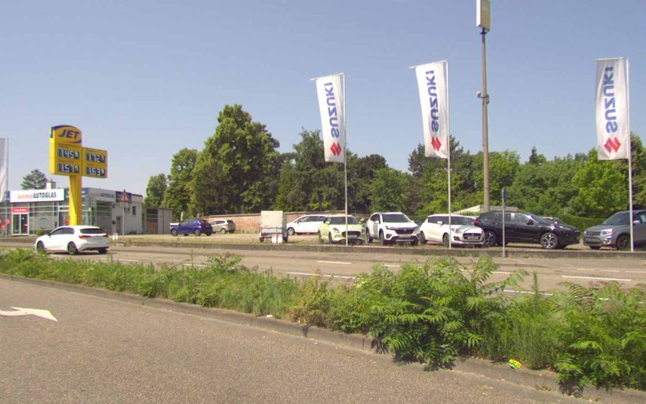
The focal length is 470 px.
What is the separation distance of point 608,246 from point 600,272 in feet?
22.4

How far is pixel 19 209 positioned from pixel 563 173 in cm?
7091

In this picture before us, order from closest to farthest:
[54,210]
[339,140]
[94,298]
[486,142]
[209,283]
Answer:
[209,283]
[94,298]
[339,140]
[486,142]
[54,210]

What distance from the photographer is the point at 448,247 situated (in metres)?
20.4

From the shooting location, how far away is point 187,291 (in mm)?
7996

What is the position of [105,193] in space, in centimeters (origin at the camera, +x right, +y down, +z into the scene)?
(-2267, -84, 4890)

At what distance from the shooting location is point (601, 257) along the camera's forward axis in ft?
60.1

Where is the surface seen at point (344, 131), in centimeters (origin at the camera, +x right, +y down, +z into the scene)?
(101, -315, 2158)

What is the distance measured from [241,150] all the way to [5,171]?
34.0m

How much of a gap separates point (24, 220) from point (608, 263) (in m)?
58.0

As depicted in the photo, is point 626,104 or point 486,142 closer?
point 626,104

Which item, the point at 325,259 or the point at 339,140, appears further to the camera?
the point at 339,140

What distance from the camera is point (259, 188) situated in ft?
221

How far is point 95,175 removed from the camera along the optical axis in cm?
3536

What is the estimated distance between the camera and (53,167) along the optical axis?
32830 millimetres

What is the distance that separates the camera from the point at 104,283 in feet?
32.0

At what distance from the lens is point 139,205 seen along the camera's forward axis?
5466 cm

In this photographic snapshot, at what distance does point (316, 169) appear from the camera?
5031 centimetres

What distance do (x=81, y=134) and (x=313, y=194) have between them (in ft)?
73.2

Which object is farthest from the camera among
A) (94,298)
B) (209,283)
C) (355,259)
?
(355,259)

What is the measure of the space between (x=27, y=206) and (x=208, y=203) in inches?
771

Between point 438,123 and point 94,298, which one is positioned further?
point 438,123

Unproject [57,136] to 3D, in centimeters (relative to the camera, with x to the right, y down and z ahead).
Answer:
(-1861, -445, 3312)
